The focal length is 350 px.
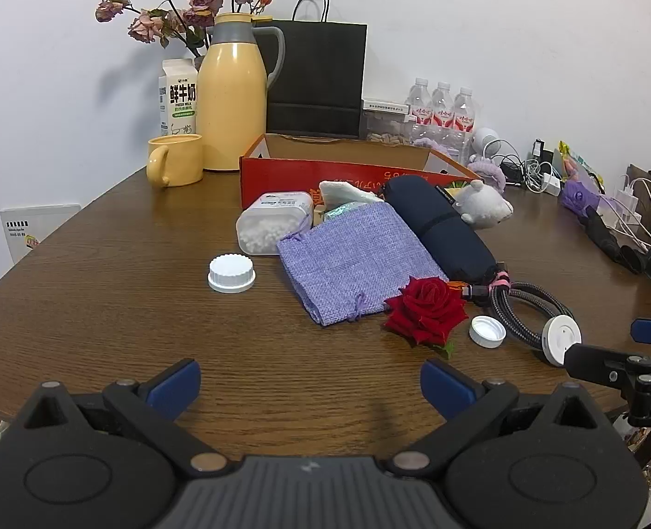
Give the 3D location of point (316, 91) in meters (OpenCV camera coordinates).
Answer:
(-0.017, -0.379, 0.692)

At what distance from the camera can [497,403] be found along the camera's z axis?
7.9 cm

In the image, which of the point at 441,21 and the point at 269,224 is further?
the point at 441,21

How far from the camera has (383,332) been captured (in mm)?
248

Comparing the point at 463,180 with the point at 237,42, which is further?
the point at 237,42

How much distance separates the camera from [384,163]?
63.5 cm

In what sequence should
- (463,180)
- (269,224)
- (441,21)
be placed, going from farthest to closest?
(441,21) > (463,180) > (269,224)

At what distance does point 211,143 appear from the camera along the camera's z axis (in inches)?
23.01

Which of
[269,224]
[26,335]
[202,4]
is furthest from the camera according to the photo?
[202,4]

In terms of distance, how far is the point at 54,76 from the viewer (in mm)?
663

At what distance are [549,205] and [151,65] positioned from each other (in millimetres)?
1035

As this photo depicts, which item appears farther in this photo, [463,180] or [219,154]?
[219,154]

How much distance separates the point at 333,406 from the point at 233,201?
0.357 meters

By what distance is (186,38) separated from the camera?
0.591m

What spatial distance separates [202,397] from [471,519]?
0.567 ft

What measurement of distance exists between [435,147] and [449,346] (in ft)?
1.793

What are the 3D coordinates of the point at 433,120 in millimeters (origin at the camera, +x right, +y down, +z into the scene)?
(273, -360, 786)

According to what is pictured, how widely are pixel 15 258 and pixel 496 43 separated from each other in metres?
1.733

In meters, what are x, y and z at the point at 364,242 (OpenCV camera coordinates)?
(0.033, -0.019, 0.293)

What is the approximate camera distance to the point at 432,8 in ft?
2.234

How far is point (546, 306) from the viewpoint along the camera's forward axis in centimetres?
28.0

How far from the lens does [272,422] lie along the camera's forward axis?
0.172 m

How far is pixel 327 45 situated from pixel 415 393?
0.711m
